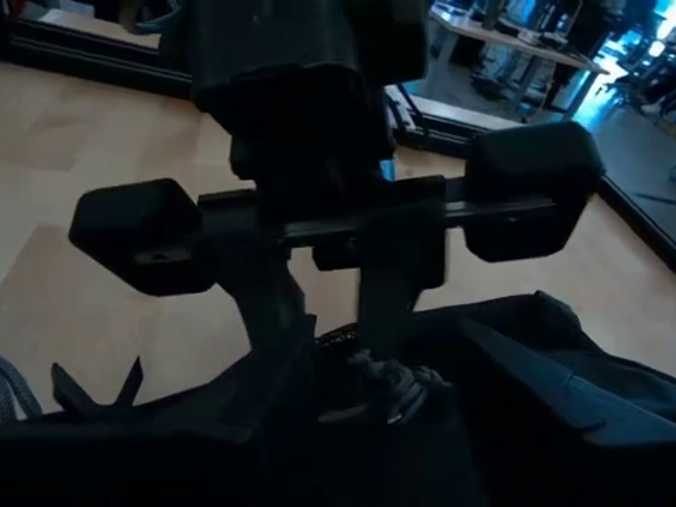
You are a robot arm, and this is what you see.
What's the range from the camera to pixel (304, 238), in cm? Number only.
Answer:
16.8
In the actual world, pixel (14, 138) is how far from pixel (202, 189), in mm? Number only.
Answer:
146
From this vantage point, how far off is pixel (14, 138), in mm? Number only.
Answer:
350
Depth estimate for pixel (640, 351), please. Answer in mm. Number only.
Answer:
378
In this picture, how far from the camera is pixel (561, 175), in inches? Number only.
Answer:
6.1
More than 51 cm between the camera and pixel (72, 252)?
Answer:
no
